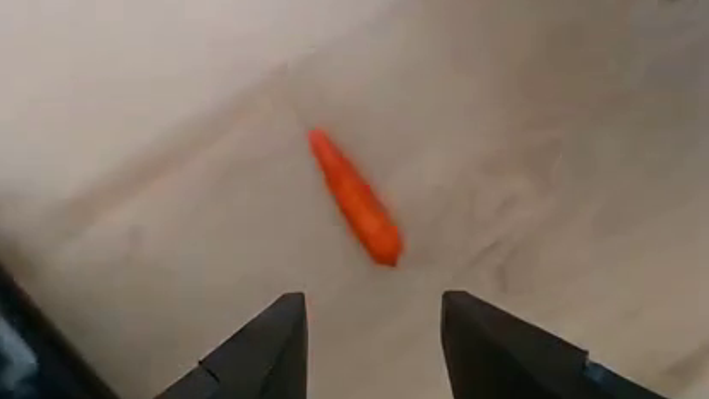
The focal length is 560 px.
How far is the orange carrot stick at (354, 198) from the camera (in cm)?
21.2
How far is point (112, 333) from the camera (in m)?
0.211
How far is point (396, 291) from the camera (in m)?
0.222
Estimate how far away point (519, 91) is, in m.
0.212
